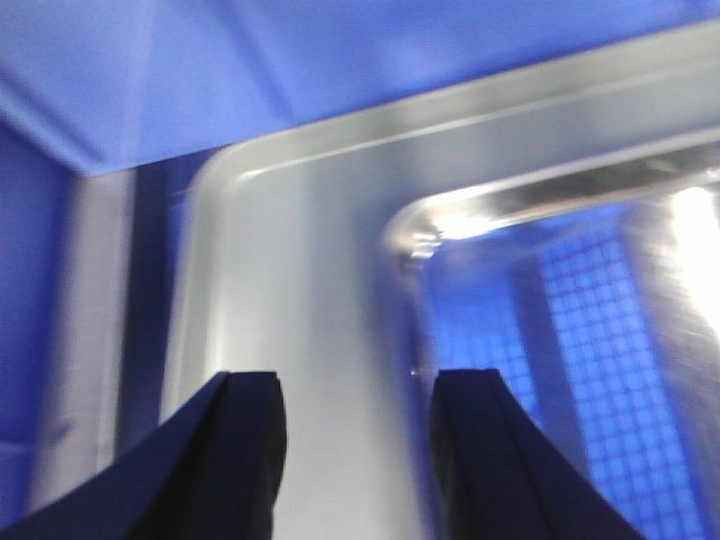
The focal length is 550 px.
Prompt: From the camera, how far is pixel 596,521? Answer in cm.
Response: The z-distance from the camera to pixel 596,521 is 6.6 centimeters.

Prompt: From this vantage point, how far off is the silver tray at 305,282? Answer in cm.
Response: The z-distance from the camera to the silver tray at 305,282 is 27.2 centimeters.

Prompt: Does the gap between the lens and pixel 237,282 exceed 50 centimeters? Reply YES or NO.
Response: NO

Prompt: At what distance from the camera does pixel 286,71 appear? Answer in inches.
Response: The range from the camera to pixel 286,71 is 10.5 inches.

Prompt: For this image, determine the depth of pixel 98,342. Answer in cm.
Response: Pixel 98,342 lies at roughly 27.1 centimeters from the camera.

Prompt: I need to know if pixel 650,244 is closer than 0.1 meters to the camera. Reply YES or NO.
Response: NO

